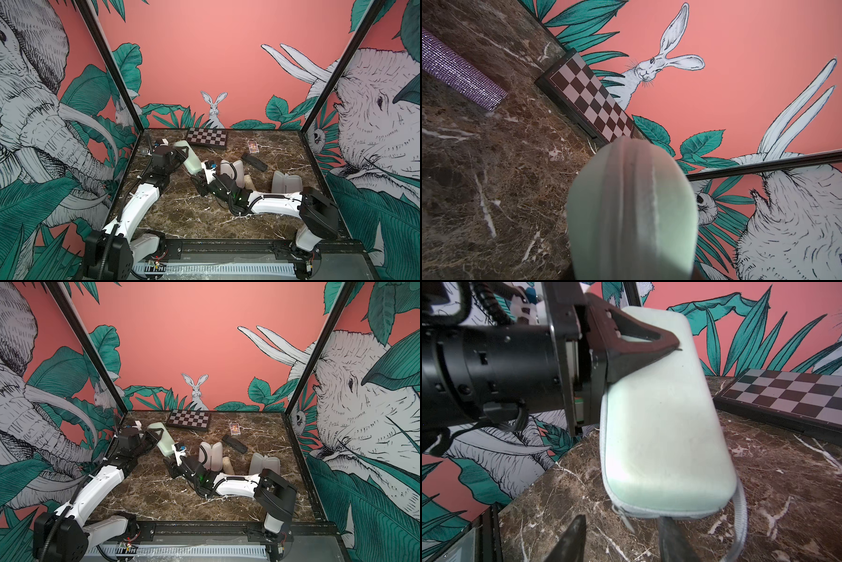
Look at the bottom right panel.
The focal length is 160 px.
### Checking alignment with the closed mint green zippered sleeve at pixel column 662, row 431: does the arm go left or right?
Right, as far as I can tell.

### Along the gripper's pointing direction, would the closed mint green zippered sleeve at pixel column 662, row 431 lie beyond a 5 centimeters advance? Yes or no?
no

